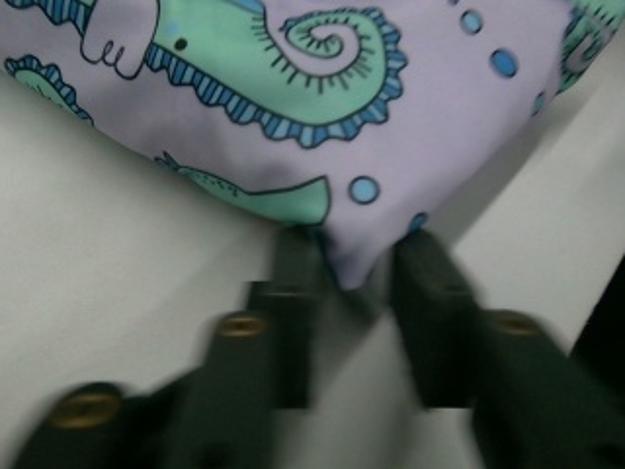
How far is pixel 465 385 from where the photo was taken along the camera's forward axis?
74mm

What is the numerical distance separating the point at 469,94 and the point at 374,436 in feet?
0.285

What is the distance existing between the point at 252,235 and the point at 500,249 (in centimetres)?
7.5

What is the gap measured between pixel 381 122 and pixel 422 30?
26 millimetres

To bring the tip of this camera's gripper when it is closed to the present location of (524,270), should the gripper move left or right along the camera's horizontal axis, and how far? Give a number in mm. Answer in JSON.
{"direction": "right", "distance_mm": 55}

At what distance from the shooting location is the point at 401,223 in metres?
0.085

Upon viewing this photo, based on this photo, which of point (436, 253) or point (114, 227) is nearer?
point (436, 253)

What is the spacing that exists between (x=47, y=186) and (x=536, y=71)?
140mm

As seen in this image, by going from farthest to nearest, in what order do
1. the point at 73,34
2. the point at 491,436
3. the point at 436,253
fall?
the point at 73,34 > the point at 436,253 > the point at 491,436

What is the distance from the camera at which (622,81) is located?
173 millimetres

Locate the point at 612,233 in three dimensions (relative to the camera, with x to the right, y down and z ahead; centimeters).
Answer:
(9.6, 0.0, 13.6)

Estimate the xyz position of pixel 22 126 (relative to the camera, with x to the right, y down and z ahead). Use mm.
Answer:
(-91, -34, 130)

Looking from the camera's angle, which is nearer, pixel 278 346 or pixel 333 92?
pixel 278 346

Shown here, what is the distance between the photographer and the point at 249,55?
0.096 m

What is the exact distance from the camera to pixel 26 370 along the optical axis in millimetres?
99

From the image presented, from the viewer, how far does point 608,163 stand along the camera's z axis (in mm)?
151

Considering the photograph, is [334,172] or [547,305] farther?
[547,305]

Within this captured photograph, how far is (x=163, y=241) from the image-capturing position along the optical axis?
0.118 m

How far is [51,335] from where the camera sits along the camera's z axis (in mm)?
103

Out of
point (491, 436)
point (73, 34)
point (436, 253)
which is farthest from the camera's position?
point (73, 34)

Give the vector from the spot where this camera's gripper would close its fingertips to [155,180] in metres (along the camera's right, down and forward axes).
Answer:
(-0.056, -0.024, 0.014)

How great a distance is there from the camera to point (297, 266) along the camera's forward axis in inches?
3.10

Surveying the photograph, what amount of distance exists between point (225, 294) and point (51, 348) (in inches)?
1.72

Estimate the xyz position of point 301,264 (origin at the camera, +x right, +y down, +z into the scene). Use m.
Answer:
(-0.002, 0.006, 0.079)

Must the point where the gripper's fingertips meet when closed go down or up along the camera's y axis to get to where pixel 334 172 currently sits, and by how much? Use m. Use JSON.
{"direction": "up", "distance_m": 0.020}

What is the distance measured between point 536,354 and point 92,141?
0.429 ft

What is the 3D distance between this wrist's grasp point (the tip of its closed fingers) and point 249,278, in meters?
0.026
